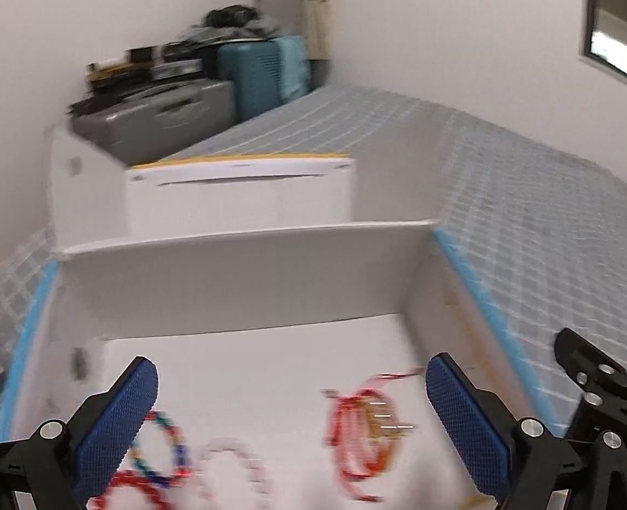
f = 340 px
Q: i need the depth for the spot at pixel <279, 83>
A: That's 1.046 metres.
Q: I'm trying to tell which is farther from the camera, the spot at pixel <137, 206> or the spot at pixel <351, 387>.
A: The farther one is the spot at pixel <137, 206>.
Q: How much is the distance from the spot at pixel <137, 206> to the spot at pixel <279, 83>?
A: About 0.816 metres.
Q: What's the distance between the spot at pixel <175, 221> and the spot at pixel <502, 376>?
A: Close to 0.437 metres.
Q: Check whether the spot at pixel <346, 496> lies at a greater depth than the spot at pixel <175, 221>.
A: No.
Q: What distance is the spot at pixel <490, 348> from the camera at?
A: I'd say 0.211 metres.
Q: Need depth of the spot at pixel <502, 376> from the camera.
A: Roughly 0.196 metres.
